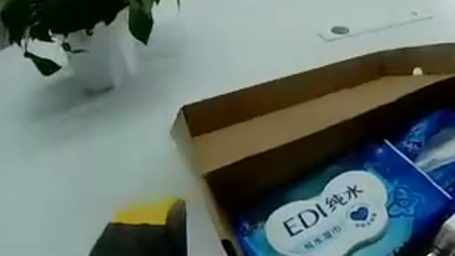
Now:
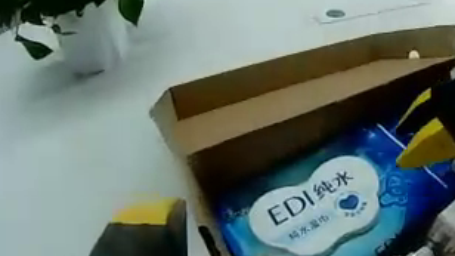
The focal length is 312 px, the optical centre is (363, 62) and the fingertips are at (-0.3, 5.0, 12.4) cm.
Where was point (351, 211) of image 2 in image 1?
[362, 222]
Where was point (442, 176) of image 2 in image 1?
[446, 188]
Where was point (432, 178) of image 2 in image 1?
[437, 190]
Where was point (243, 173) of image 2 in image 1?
[258, 189]
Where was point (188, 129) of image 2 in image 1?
[203, 147]
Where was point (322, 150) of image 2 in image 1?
[333, 165]
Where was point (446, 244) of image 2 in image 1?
[451, 250]
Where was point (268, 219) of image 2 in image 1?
[283, 231]
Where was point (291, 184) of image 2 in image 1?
[305, 197]
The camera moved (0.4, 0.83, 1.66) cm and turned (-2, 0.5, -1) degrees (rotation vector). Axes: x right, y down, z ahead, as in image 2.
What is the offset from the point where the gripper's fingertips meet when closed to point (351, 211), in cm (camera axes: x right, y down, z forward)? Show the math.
Same point in image 1: (362, 222)
Lens distortion: too large to triangulate
Depth by eye ≈ 21.4 cm
Right of the camera ≈ -0.9 cm
Down from the camera ≈ 11.0 cm
Offset = (right, down, depth) − fingertips = (-0.9, 11.0, 21.4) − (-0.3, 5.0, 12.4) = (-0.6, 6.0, 9.0) cm
Would the fingertips close on that exact spot? no
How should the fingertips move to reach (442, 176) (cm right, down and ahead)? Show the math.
Same point in image 1: (446, 188)
Lens distortion: too large to triangulate
Depth by eye ≈ 24.7 cm
Right of the camera ≈ 6.7 cm
Down from the camera ≈ 9.7 cm
Offset = (right, down, depth) − fingertips = (6.7, 9.7, 24.7) − (-0.3, 5.0, 12.4) = (7.0, 4.7, 12.3) cm
Would the fingertips close on that exact spot? no
